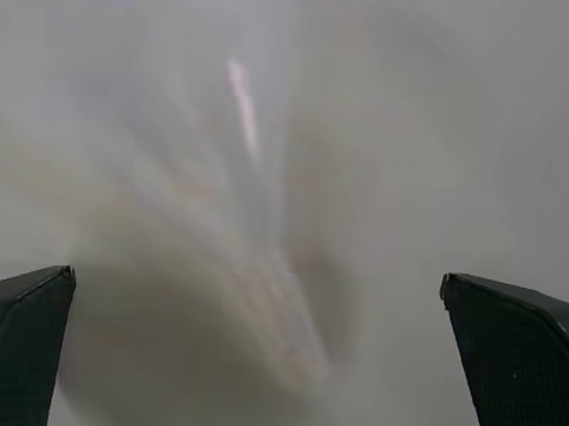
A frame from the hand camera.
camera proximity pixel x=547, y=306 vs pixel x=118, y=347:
pixel x=547, y=306
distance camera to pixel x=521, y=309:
8.1 cm
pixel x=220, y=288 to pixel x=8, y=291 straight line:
3.9 cm
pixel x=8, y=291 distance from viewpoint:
7.5 cm
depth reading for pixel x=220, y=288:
10.2 cm
